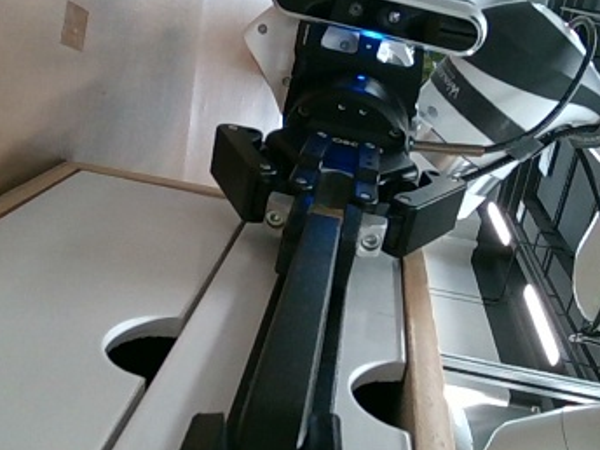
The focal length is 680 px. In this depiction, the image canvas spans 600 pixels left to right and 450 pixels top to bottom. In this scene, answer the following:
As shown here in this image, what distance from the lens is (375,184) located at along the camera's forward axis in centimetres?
30.6

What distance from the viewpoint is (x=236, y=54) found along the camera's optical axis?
83.8cm

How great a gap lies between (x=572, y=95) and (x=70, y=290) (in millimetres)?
365

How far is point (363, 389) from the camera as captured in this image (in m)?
0.249

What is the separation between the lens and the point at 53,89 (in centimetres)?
35.7

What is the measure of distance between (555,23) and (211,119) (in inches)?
16.19

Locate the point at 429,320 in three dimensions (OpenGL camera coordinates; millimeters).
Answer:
(54, -39, -280)

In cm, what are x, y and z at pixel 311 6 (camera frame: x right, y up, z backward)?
(0.5, 10.4, -31.7)

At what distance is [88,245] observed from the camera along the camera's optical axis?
29.5 cm

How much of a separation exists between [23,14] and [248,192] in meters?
0.133

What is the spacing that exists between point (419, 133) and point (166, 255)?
0.286 m

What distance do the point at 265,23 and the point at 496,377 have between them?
1.370m

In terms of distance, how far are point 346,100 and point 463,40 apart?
0.061 m

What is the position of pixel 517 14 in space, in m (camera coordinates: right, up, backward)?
(0.156, 0.151, -0.475)

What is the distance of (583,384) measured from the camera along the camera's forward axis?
1526 mm

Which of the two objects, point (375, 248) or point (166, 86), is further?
point (166, 86)

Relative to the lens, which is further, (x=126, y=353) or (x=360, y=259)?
(x=360, y=259)

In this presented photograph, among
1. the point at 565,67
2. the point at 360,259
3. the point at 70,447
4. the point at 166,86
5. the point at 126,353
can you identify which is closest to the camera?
the point at 70,447

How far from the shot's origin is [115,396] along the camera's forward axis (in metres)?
0.204

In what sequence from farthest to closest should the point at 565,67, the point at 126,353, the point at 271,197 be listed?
the point at 565,67 > the point at 271,197 > the point at 126,353

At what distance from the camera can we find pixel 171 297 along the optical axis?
0.264 m

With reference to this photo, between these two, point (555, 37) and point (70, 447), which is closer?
point (70, 447)

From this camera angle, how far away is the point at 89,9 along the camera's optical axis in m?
0.380
